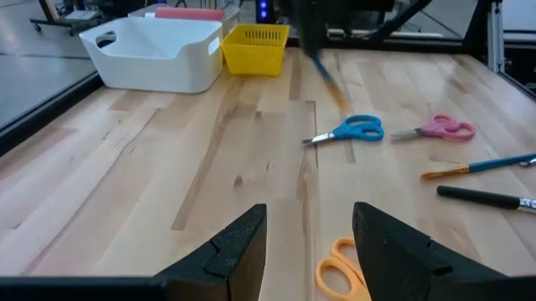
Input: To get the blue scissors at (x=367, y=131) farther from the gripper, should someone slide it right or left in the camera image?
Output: right
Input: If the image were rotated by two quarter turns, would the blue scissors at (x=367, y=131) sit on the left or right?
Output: left
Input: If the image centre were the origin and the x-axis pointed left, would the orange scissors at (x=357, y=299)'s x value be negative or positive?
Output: negative
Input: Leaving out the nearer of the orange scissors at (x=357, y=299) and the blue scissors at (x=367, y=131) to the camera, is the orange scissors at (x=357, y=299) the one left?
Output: no
